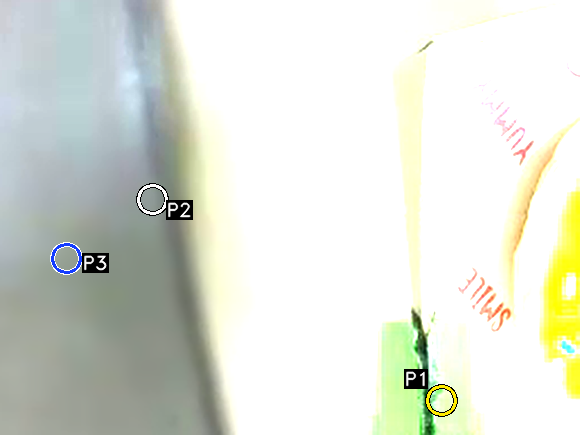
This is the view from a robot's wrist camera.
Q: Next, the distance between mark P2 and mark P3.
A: 5.2 centimeters
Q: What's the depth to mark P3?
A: 36.6 centimeters
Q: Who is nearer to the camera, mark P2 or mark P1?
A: Mark P1
